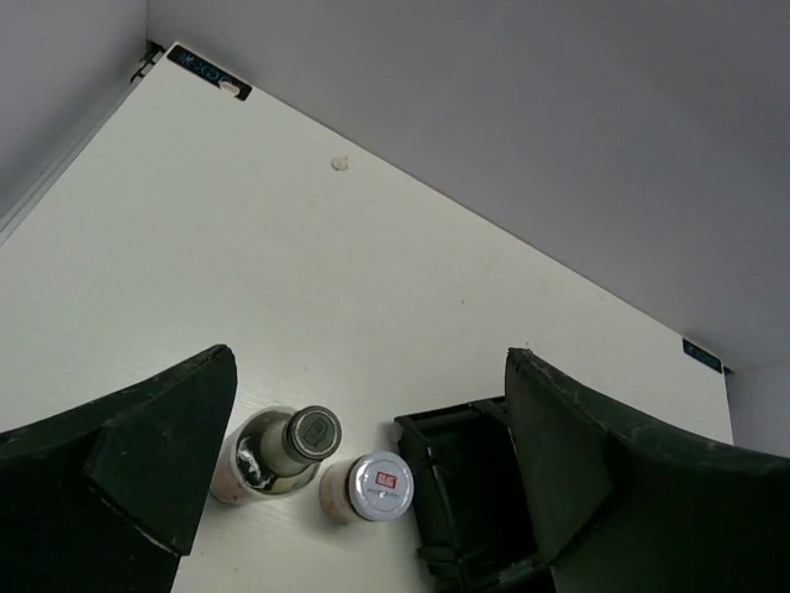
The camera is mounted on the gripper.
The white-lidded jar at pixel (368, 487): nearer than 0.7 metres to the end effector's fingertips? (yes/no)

yes

